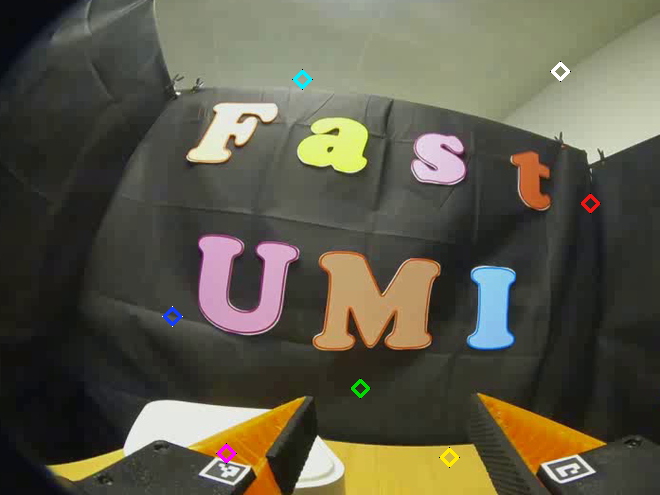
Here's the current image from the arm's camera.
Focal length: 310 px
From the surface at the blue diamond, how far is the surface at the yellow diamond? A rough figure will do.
33 inches
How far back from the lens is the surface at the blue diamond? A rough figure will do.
29 inches
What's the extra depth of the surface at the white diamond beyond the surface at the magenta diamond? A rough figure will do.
56 inches
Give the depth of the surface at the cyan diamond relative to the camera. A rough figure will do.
86 inches
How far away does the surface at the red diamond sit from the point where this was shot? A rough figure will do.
30 inches
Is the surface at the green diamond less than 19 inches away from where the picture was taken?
No
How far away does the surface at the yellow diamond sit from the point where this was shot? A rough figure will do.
21 inches
